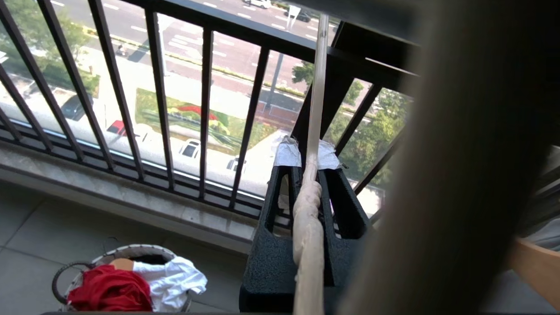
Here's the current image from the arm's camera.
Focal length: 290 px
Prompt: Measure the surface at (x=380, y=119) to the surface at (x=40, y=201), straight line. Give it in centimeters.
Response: approximately 157.2 cm

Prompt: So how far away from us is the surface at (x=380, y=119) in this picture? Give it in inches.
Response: approximately 29.1 in

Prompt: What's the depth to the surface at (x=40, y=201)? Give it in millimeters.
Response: approximately 1380 mm

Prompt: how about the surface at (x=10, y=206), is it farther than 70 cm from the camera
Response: yes

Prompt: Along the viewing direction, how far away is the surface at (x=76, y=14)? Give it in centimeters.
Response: approximately 70.8 cm

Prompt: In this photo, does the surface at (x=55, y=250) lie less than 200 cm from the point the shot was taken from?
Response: yes

